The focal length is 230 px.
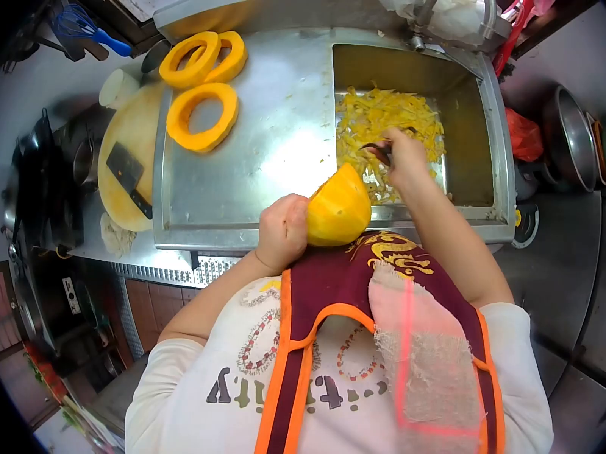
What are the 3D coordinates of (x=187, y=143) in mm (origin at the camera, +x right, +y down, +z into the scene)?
(-220, -155, 383)

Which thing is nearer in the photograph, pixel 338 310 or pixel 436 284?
pixel 338 310

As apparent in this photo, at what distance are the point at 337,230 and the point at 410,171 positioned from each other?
128 mm

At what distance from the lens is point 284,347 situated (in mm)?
168

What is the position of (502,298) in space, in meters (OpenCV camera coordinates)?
(0.242, 0.091, 0.198)

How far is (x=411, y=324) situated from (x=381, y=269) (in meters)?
0.05

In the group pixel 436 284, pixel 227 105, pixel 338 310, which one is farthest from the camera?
pixel 227 105

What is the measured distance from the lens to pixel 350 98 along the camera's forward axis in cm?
59.2

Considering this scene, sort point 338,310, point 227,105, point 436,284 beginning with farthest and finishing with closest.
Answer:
1. point 227,105
2. point 436,284
3. point 338,310

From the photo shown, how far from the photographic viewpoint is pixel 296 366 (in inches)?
6.00

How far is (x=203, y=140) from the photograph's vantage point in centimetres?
38.4

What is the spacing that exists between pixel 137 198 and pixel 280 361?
534 millimetres

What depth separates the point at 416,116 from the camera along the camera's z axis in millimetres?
567

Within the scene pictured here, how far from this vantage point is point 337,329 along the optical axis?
182mm

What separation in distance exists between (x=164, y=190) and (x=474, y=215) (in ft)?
2.14

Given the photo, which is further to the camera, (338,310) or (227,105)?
(227,105)

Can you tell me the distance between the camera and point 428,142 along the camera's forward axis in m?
0.58

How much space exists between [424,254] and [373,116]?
1.682 ft

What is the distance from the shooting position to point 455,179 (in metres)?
0.55

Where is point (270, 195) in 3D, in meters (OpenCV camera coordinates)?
(-0.058, -0.056, 0.415)

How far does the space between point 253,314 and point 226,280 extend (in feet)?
0.37

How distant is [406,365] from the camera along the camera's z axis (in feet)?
0.42
